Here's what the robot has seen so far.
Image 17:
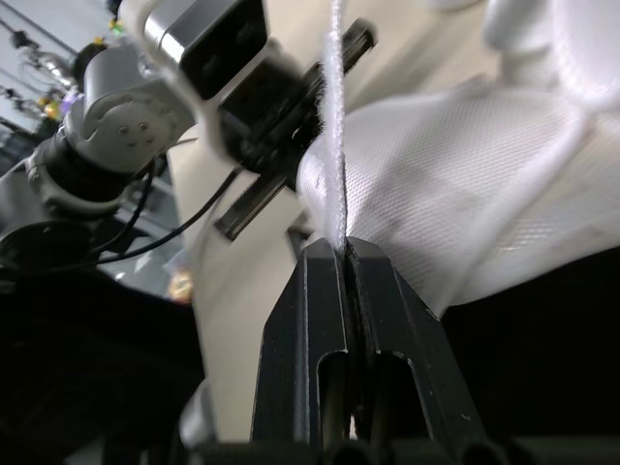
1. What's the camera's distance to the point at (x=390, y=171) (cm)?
~10.9 cm
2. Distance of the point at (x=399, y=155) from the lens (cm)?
~11.1 cm
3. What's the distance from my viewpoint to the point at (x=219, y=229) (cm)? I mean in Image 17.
~19.7 cm
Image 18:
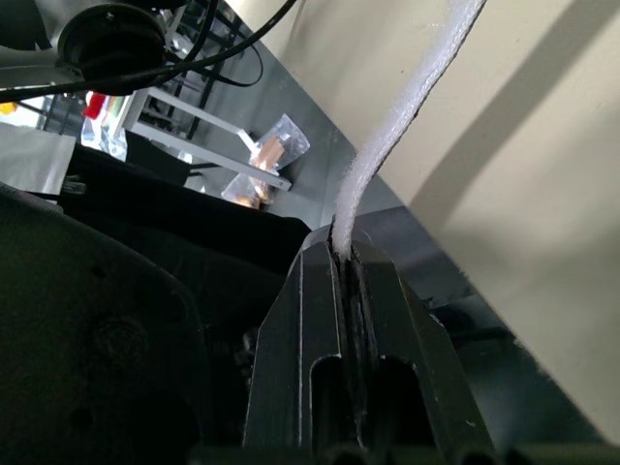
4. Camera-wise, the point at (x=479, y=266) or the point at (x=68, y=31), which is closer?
The point at (x=479, y=266)
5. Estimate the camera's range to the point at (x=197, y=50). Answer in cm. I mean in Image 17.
~14.2 cm
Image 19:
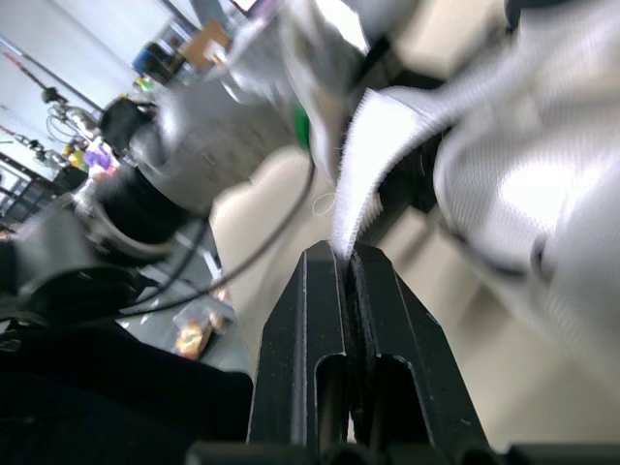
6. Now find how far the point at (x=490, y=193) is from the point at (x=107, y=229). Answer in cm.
~21.0 cm
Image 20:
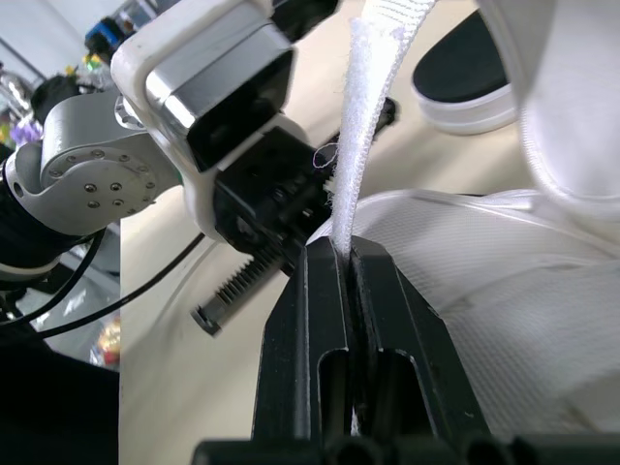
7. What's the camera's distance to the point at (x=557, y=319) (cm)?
~7.5 cm
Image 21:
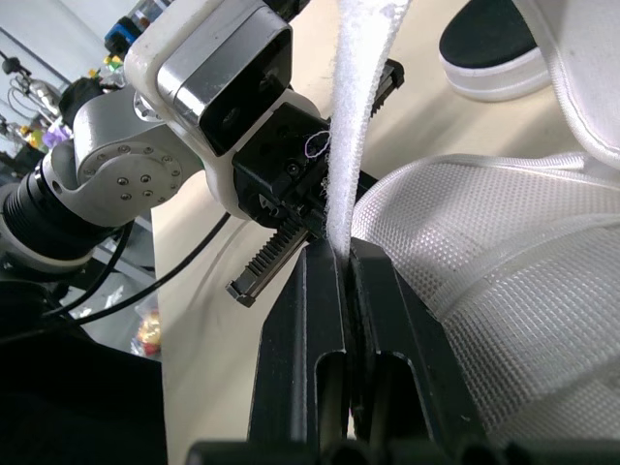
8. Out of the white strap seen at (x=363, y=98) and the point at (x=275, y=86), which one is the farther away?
The point at (x=275, y=86)
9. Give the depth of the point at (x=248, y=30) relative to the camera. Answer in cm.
~10.5 cm
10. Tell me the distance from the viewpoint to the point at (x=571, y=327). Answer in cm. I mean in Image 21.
~7.0 cm
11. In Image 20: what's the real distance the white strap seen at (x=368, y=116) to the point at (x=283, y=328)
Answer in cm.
~4.3 cm
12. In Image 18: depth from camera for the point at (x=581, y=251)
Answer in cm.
~9.7 cm
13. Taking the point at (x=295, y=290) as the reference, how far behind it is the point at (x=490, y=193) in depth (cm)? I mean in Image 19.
~3.3 cm
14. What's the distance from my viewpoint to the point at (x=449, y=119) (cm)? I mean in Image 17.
~11.0 cm
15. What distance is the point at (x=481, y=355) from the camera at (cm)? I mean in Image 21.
~7.8 cm
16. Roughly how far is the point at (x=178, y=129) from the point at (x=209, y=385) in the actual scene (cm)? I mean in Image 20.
~15.4 cm
